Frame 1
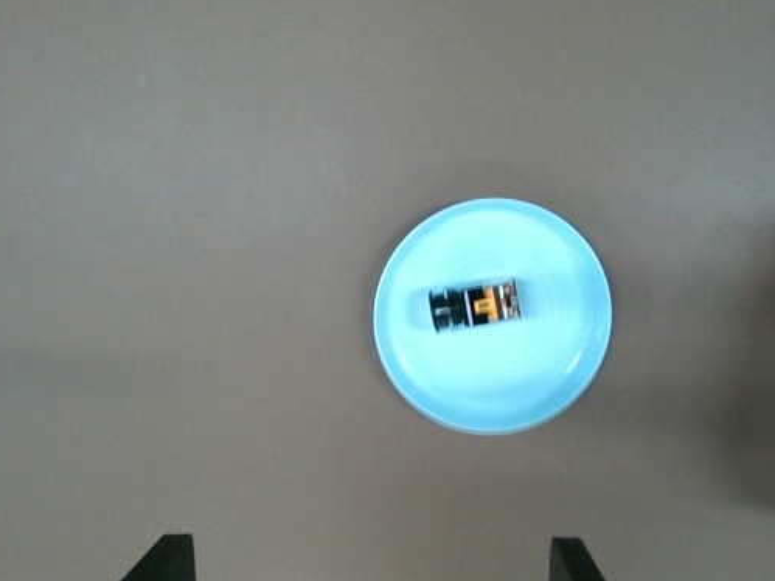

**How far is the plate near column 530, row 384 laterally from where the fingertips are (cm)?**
right 10.8 cm

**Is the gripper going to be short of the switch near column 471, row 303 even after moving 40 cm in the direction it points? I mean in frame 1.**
no

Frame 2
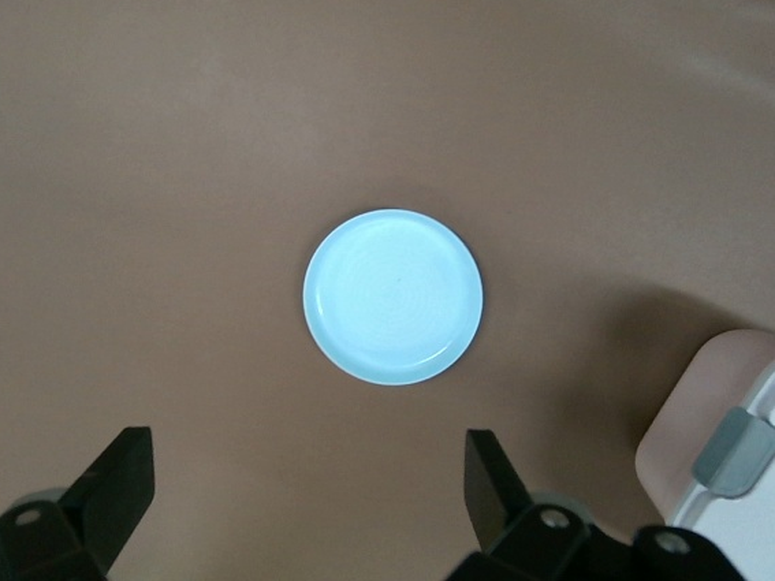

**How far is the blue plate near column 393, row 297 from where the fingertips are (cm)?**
40.6 cm

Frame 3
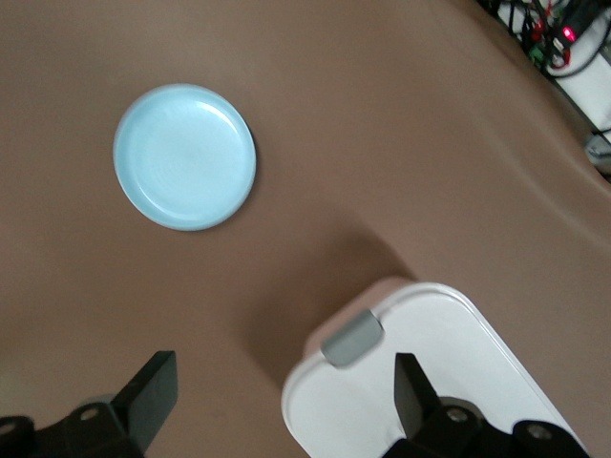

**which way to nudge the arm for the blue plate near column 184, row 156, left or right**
left

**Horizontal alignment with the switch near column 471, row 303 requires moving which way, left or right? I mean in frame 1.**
right

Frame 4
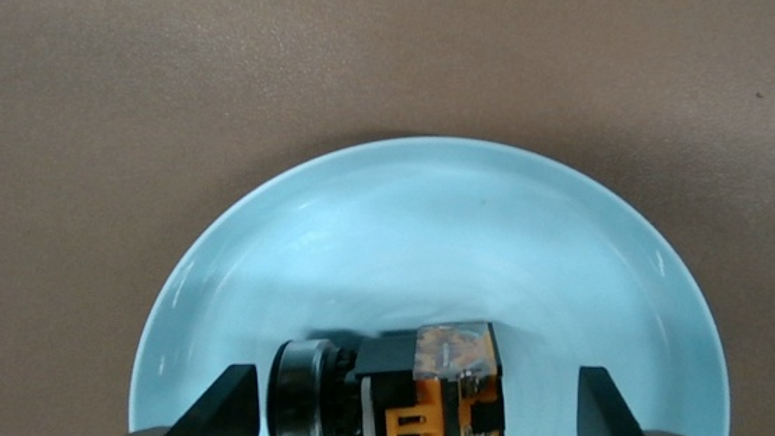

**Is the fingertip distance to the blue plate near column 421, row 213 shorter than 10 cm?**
yes

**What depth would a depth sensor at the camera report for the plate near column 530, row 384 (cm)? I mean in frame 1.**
49.4 cm

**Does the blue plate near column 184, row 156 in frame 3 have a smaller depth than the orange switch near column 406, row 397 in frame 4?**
no

